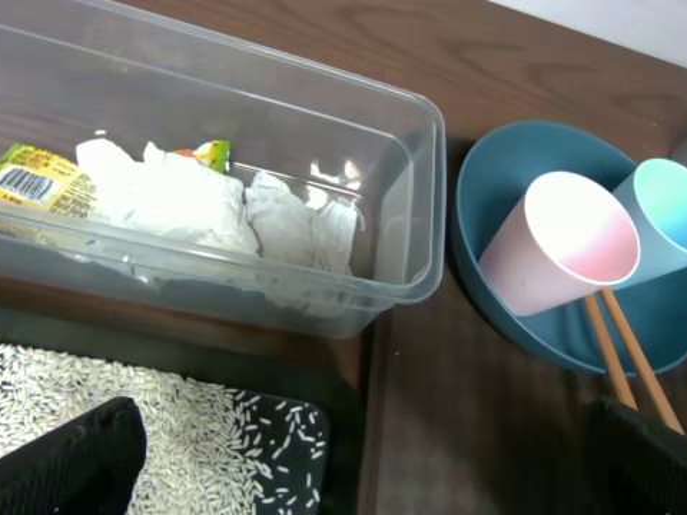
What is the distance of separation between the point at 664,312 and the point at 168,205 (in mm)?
347

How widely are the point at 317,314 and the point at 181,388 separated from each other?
0.084m

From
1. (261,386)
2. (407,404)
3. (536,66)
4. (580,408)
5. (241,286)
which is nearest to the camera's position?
(241,286)

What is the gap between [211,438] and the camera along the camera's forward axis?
24.7cm

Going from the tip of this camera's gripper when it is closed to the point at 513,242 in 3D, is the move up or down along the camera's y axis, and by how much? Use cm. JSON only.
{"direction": "up", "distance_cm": 4.3}

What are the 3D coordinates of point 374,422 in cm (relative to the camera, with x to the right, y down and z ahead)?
(1.8, 9.7, 27.1)

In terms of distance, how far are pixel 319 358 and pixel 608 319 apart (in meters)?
0.205

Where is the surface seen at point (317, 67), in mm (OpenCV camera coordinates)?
(-15, -106, 262)

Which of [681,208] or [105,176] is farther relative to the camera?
[681,208]

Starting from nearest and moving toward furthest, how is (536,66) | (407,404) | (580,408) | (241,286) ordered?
(241,286), (407,404), (580,408), (536,66)

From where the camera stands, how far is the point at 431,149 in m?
0.256

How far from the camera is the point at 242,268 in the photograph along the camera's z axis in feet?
0.663

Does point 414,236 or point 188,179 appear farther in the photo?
point 188,179

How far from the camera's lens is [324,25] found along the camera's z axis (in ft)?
1.414

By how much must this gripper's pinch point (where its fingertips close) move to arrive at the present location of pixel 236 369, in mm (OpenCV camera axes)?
(-60, 27, 157)

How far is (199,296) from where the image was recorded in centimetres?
25.9

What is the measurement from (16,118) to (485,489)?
0.376 meters

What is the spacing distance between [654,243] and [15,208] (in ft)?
1.119

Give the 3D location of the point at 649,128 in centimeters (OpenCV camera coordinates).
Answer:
(32.8, -13.9, 48.4)

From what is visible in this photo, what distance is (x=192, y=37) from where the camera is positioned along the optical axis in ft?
0.832

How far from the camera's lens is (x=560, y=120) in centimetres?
45.1

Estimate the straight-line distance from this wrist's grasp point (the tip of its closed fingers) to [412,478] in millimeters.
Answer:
196

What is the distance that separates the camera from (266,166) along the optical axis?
33.2 centimetres

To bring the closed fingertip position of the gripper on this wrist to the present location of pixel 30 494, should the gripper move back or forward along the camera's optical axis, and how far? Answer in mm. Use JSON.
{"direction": "back", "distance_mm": 30}

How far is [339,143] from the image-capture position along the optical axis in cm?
30.6

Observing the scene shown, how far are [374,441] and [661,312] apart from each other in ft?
0.766

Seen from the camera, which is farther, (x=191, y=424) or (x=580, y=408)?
(x=580, y=408)
